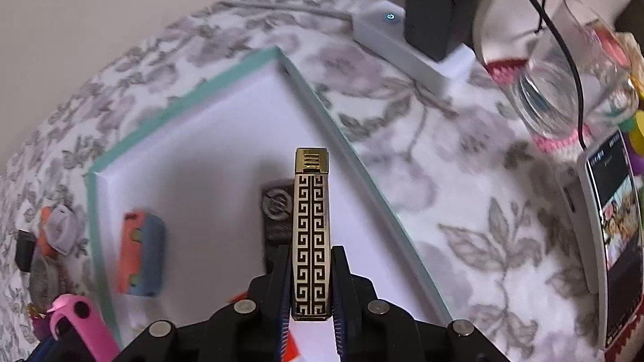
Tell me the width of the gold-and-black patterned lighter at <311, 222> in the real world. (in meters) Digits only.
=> 0.015
